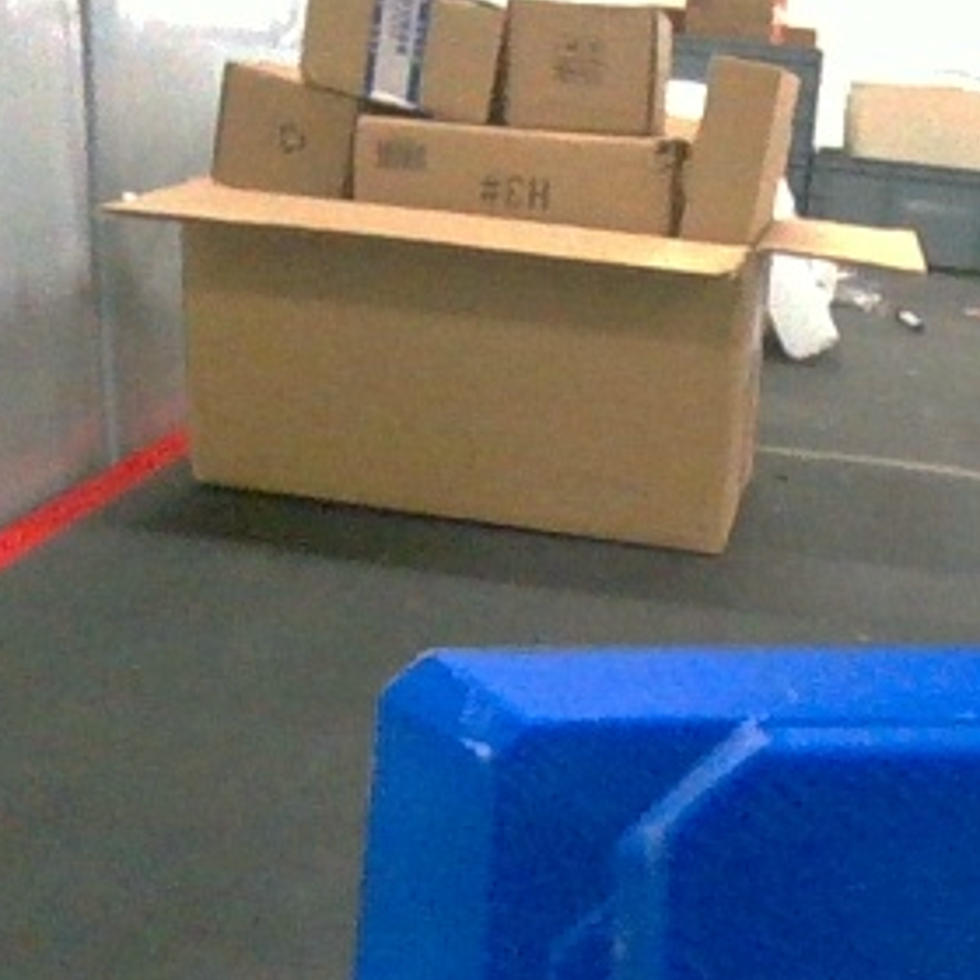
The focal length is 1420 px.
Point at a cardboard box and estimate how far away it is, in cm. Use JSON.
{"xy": [393, 40], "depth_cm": 109.1}
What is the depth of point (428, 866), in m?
0.066
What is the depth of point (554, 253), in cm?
97.5
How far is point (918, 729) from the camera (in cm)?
6.3
